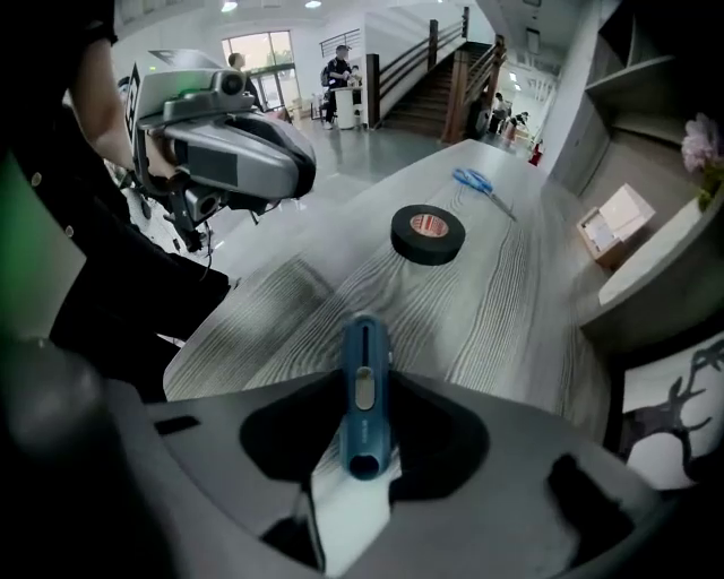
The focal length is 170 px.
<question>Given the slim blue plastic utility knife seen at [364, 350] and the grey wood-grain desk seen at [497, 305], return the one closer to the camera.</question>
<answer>the slim blue plastic utility knife</answer>
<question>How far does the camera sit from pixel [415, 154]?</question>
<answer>1529 mm</answer>
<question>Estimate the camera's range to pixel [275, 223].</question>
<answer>1375 mm</answer>
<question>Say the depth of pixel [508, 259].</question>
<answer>155 mm</answer>
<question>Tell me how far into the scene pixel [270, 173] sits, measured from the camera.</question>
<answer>71 mm</answer>
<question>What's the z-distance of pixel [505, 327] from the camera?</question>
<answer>119 mm</answer>
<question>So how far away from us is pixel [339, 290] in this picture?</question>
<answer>145 mm</answer>
